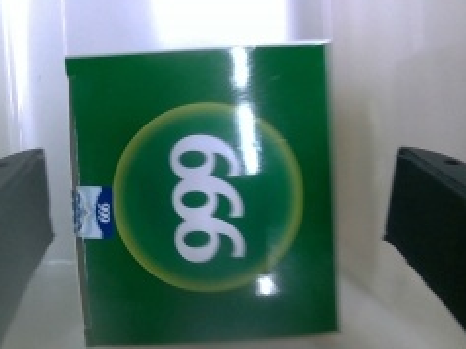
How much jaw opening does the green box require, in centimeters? 7.5cm
